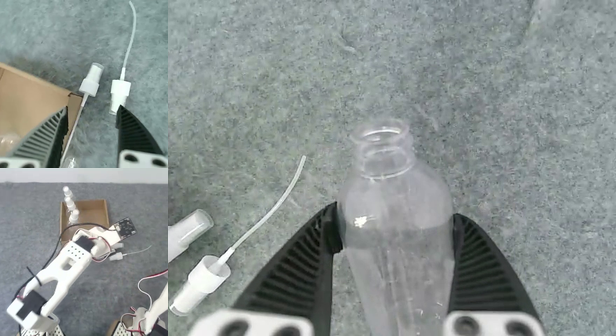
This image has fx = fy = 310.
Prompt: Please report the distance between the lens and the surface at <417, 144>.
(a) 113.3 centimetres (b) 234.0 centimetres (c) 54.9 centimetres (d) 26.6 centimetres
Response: d

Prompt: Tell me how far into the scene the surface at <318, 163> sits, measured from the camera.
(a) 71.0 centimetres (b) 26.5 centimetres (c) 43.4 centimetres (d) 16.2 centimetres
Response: b

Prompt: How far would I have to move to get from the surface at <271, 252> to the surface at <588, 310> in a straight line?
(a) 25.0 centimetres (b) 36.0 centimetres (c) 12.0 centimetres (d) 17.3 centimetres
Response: a

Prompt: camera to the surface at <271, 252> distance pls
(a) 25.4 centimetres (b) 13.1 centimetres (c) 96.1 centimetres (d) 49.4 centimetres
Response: a

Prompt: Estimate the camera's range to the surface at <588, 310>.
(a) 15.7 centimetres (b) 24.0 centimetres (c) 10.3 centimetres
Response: b

